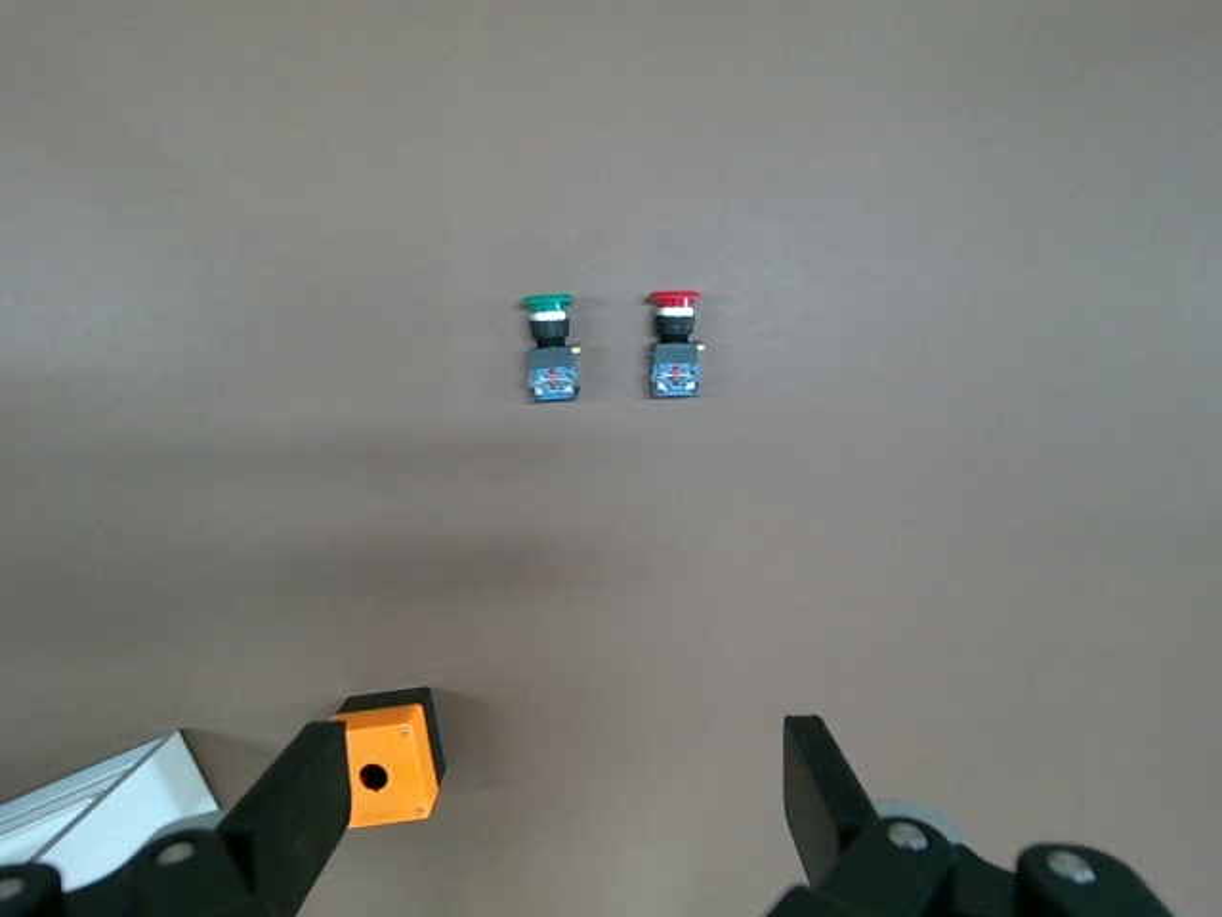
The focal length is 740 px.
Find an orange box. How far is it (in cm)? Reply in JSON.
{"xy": [392, 763], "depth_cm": 55.4}
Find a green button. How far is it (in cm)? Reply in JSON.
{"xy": [548, 344], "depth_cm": 55.2}
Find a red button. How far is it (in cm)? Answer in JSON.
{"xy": [669, 342], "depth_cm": 55.0}
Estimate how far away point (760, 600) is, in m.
0.603
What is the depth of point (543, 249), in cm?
55.9
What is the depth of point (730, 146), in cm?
54.8
